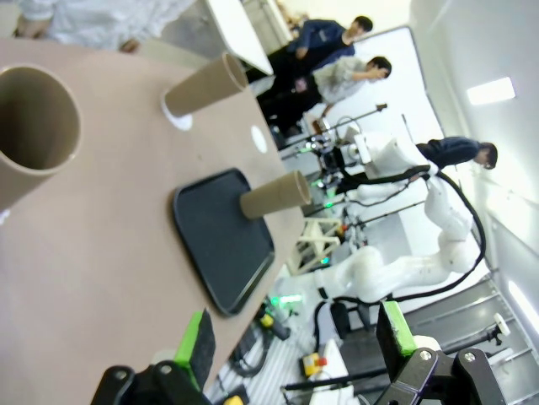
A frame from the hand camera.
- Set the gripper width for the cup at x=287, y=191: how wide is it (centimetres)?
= 6.7
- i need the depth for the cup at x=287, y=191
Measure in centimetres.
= 69.8
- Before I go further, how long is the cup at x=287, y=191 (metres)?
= 0.173
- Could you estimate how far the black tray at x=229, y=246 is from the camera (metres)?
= 0.646
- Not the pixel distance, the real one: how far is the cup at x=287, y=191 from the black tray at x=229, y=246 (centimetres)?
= 18.0
